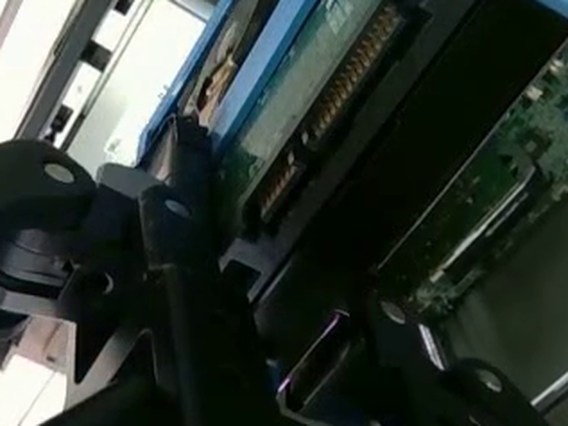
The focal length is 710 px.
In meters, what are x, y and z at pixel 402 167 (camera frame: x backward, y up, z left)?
(-0.126, 0.008, -0.020)

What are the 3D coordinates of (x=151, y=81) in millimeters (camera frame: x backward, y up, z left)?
(-331, 62, 62)

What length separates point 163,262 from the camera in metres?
0.100

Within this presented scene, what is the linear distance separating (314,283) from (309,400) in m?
0.022

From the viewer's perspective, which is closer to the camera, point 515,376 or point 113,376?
point 113,376

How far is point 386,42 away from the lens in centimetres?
11.7

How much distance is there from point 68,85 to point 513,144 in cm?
29.8

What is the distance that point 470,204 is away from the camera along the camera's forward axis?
1.591 feet

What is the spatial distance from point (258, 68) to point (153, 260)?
0.069m

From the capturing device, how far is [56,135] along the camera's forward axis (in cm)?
33.1

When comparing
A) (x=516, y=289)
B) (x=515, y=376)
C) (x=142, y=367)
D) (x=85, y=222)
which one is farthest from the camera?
(x=516, y=289)

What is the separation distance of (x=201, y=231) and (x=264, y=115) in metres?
0.040

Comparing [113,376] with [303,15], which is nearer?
[113,376]

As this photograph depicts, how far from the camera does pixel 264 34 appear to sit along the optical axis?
6.44 inches

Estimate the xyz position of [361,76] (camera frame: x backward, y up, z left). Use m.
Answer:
(-0.120, 0.022, -0.012)

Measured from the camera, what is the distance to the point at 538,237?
54.6 cm

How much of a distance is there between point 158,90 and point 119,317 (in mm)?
242

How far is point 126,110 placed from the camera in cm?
33.7

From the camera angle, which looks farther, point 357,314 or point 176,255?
point 357,314

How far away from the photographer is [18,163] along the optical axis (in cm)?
10.4

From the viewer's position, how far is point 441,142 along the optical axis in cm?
12.4

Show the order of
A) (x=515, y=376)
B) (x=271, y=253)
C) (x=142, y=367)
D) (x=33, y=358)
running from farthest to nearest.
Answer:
1. (x=33, y=358)
2. (x=515, y=376)
3. (x=271, y=253)
4. (x=142, y=367)

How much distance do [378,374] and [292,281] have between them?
28 millimetres
